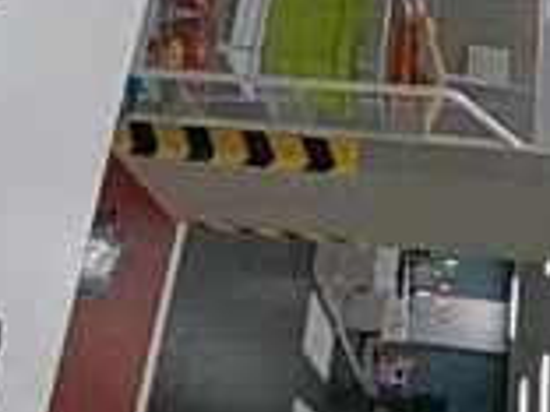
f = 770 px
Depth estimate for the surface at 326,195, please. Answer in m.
2.543
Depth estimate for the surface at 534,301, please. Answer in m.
9.897
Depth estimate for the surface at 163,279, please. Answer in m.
3.310
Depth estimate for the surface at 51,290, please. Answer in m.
0.554
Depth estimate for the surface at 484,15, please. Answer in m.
2.328
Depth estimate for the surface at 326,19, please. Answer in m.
1.656
